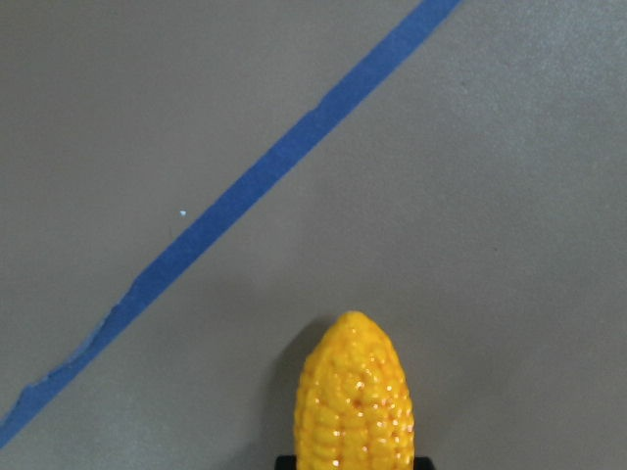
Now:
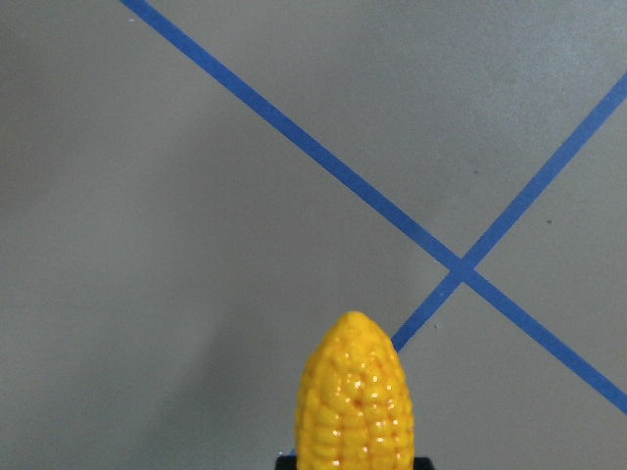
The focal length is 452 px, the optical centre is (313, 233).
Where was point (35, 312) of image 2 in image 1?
out of view
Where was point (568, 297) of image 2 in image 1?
out of view
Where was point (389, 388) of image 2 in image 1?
moved
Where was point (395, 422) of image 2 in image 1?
moved
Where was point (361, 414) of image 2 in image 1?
moved
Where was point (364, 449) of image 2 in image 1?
moved
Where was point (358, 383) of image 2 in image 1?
moved
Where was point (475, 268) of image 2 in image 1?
out of view
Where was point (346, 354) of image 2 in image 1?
moved
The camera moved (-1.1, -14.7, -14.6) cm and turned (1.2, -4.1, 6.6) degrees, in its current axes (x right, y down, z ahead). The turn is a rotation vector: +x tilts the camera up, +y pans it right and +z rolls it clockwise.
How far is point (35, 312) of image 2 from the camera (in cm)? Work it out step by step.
Match in image 1: out of view, so can't triangulate
Estimated depth ≈ 30.8 cm
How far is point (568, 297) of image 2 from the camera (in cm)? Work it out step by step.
Match in image 1: out of view, so can't triangulate
Estimated depth ≈ 28.4 cm
